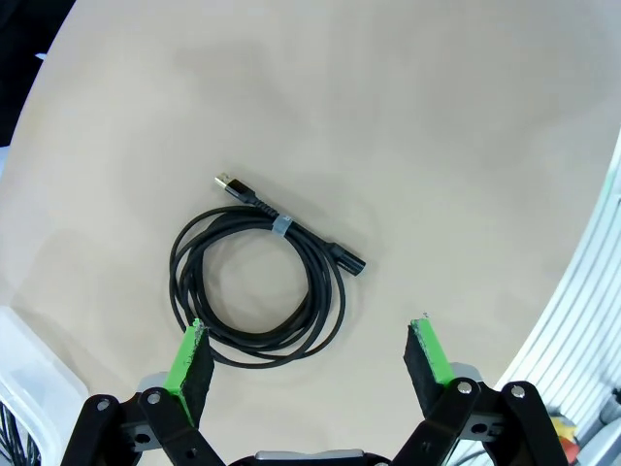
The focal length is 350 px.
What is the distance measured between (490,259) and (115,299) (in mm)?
356

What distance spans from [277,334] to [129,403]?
205 mm

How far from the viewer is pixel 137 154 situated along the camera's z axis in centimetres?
29.0

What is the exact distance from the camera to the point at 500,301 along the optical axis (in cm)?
28.9

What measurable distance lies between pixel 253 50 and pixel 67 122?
20.7 centimetres

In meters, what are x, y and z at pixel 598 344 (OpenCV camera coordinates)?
(0.496, 0.180, 0.438)

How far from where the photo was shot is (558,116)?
261mm

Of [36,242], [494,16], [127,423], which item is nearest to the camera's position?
[127,423]

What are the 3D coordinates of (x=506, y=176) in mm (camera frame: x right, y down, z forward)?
(173, -56, 273)

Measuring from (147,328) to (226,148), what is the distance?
0.19m

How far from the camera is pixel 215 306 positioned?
30.4cm

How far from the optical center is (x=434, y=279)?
0.29 metres

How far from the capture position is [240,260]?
29.7 cm

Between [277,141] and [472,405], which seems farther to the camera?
[277,141]

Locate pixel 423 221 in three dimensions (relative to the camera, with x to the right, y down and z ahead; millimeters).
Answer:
(95, -15, 283)

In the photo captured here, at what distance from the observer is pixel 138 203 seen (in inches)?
11.63

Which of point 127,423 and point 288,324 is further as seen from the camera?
point 288,324

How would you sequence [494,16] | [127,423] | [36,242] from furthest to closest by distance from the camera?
[36,242]
[494,16]
[127,423]

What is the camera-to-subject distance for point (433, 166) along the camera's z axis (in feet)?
0.91

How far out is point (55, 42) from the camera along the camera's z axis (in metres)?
0.28

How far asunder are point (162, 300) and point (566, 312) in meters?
0.55

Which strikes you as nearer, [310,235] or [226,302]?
[310,235]

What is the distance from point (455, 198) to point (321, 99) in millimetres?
139
